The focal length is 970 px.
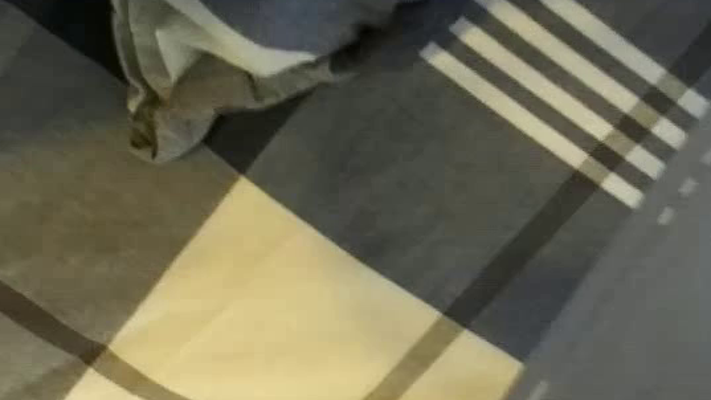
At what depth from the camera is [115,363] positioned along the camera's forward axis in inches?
12.97

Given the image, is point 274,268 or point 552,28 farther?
point 274,268

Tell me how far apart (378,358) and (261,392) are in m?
0.042

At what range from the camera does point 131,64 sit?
11.96 inches

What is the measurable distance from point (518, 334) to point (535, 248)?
2.9 cm

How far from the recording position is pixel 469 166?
294 mm

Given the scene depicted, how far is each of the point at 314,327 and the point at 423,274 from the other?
4.0 centimetres

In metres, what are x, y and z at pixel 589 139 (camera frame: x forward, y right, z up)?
(0.286, 0.070, 0.018)

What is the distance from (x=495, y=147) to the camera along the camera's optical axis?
0.291 metres

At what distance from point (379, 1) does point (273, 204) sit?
7.7cm

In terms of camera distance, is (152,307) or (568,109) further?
(152,307)

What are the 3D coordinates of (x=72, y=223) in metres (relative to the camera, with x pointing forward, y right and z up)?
(0.319, -0.089, -0.008)

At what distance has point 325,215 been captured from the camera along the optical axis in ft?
1.001

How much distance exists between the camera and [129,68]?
30.4 cm

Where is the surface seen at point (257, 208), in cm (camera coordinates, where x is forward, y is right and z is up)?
(30.8, -3.0, -0.3)

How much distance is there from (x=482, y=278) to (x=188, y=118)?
0.101 meters

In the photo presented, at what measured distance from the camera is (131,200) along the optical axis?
314 mm

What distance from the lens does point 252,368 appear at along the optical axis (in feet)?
1.057

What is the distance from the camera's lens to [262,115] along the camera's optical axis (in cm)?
30.1

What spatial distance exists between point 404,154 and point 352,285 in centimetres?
4.6

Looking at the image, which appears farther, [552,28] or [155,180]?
[155,180]
